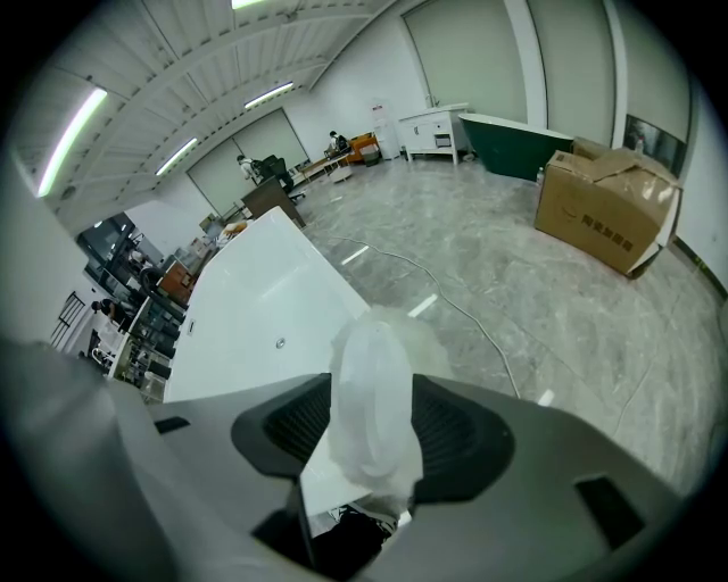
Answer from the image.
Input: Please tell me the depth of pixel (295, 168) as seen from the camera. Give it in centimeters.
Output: Somewhere near 460.7 cm.
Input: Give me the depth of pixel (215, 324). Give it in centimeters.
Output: 71.6 cm, roughly.
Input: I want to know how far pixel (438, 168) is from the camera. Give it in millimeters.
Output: About 1956 mm from the camera.
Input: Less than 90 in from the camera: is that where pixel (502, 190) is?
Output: yes
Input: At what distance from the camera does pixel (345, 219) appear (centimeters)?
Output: 180.2 cm or so.
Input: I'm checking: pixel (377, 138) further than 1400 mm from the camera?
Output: yes
